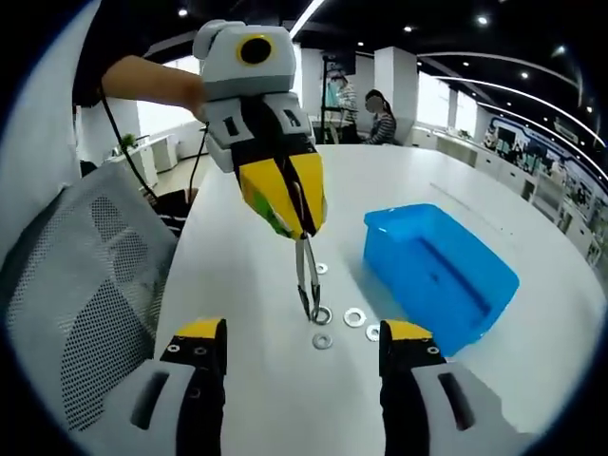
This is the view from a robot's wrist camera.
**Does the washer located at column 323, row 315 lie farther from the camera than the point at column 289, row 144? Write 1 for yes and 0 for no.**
1

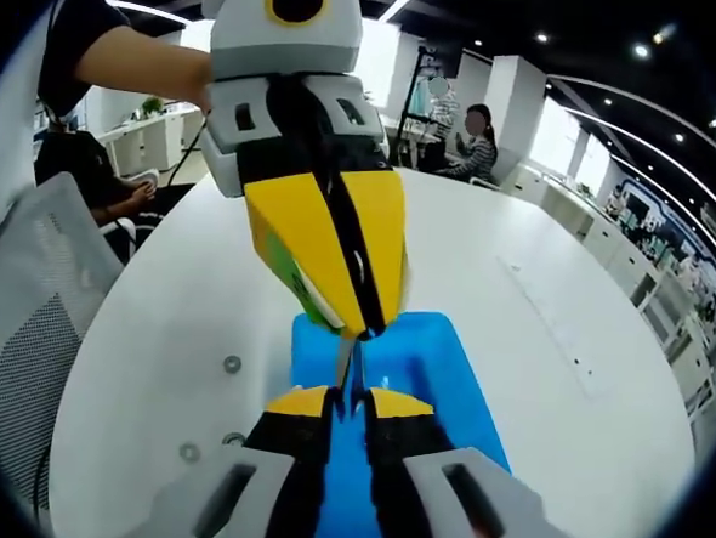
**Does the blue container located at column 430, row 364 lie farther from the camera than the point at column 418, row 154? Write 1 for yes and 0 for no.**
0

